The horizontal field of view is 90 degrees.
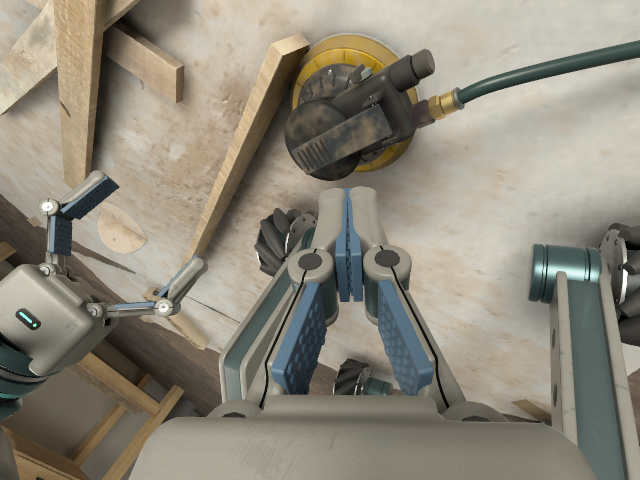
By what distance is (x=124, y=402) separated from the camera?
7.234 ft

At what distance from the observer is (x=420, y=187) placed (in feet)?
1.261

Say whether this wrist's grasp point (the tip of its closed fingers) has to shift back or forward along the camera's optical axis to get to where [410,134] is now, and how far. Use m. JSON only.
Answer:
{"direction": "forward", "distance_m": 0.131}

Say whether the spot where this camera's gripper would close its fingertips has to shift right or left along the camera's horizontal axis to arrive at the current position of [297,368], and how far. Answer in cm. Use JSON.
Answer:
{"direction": "left", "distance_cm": 1.8}

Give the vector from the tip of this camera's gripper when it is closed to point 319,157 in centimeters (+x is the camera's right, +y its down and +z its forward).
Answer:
(-1.3, -6.8, 14.9)

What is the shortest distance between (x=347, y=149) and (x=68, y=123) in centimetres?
56.8

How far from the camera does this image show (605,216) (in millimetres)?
316

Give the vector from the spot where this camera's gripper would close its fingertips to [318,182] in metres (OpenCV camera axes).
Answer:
(-0.014, -0.076, 0.314)

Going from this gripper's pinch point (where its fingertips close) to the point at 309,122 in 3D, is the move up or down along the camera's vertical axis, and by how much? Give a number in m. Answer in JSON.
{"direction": "up", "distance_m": 0.100}

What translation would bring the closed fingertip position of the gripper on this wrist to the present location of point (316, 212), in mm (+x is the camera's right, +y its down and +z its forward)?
(-18, -37, 357)

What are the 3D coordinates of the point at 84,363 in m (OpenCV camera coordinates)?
(-1.436, 0.753, 1.958)

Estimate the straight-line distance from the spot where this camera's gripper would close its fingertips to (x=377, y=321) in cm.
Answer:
4.3

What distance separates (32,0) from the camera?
0.436m

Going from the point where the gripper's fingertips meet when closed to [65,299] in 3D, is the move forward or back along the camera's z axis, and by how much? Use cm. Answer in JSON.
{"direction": "forward", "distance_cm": 10.2}

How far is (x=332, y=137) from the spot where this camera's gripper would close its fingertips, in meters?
0.157

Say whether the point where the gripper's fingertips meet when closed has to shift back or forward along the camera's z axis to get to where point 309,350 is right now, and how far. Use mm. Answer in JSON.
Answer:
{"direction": "back", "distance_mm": 43}

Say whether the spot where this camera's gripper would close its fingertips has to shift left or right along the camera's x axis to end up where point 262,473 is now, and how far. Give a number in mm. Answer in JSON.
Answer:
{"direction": "left", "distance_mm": 21}

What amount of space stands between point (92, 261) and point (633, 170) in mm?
1465

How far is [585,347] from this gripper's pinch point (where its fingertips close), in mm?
237

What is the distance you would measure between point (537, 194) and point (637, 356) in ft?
0.912
